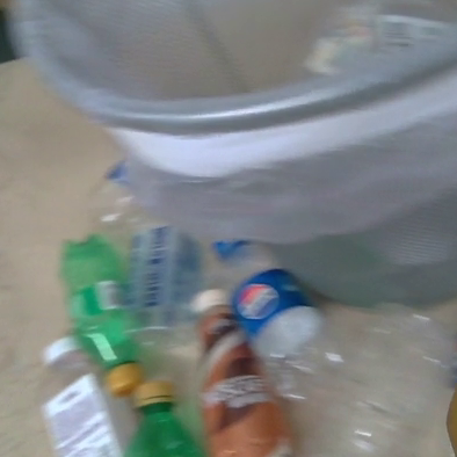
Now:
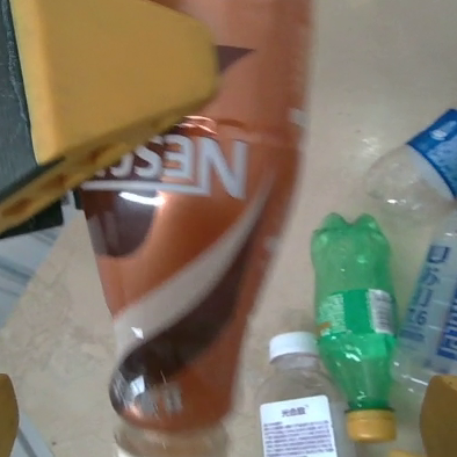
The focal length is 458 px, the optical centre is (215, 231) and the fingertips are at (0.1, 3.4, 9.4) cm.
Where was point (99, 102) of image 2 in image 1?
out of view
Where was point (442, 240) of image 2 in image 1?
[136, 232]
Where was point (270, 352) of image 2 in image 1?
[43, 361]
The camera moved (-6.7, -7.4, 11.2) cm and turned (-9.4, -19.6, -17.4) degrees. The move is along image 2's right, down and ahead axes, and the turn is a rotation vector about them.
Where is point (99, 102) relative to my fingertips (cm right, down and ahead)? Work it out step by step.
Match in image 1: out of view, so can't triangulate
Estimated depth ≈ 8.5 cm
Right of the camera = (x - centre x) · depth / focal length = (99 - 215) · 8.5 / 458 = -2.2 cm
Down from the camera = (y - centre y) · depth / focal length = (102 - 231) · 8.5 / 458 = -2.4 cm
From the fingertips = (right, down, depth) - fingertips = (-2.2, -2.4, 8.5) - (0.1, 3.4, 9.4) = (-2.3, -5.8, -0.9) cm
Between the fingers? no
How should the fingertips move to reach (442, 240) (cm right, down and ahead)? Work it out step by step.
Match in image 1: (136, 232)
Lens distortion: small
With the camera's turn undone = (136, 232) rotated by (9.4, 19.6, 17.4) degrees = (307, 157)
Shift in x = 307 - 442 = -135 px
Pixels from centre = 307 - 215 = 92 px
Depth = (focal length · move right - pixels from centre · move ahead) / shift = (458 · (-6.7) - 92 · 11.2) / (-135) = (-3068.6 - 1030.4) / (-135) = -4099 / (-135) = 30.4 cm
Right of the camera = (x - centre x) · depth / focal length = (442 - 215) · 30.4 / 458 = 15.1 cm
Down from the camera = (y - centre y) · depth / focal length = (240 - 231) · 30.4 / 458 = 0.6 cm
From the fingertips = (right, down, depth) - fingertips = (15.1, 0.6, 30.4) - (0.1, 3.4, 9.4) = (15.0, -2.8, 21.0) cm
Between the fingers? no
